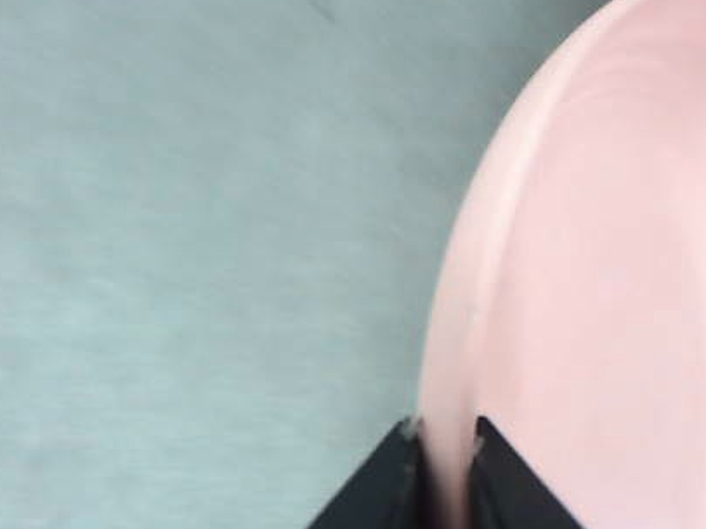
**please estimate depth for the pink plate @ (x=675, y=342)
(Unit: centimetres) Reply in plain English.**
Around 21.3 cm.

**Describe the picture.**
A gripper's dark fingers are at the curved rim of a pale pink dish on a grey-green surface.

**Quick one: depth of the point at (x=507, y=398), in centimetres? Reply in plain English.**
Looks like 15.2 cm.

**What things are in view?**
A pale pink dish, dark gripper fingers, a grey-green surface

**Tell me how far into the scene the point at (x=139, y=441) sits, measured from the camera. (Unit: centimetres) Reply in plain English.**
About 39.2 cm from the camera.

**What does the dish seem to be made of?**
It looks like smooth plastic, though it could be ceramic.

